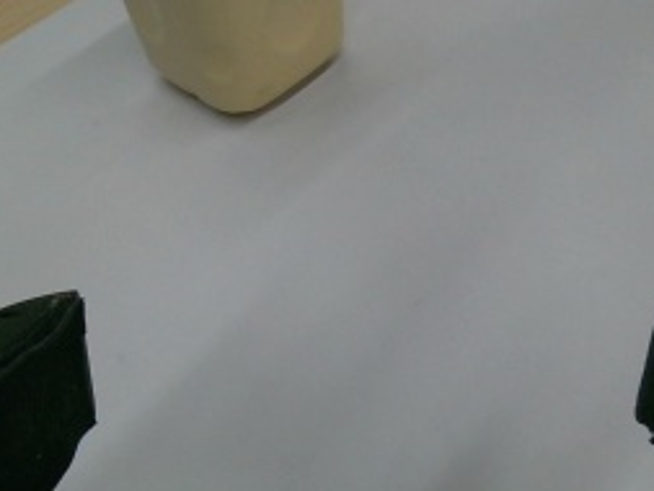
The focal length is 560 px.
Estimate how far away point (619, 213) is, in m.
0.220
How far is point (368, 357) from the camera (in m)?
0.198
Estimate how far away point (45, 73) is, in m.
0.308
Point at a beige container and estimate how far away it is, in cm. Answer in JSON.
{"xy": [236, 47], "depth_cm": 23.3}
